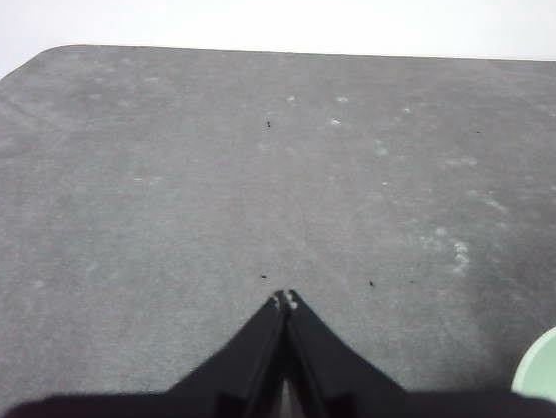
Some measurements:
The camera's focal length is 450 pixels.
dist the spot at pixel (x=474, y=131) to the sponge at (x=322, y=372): Sponge not found
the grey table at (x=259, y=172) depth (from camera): 43 cm
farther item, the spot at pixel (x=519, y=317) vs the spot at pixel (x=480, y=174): The spot at pixel (x=480, y=174)
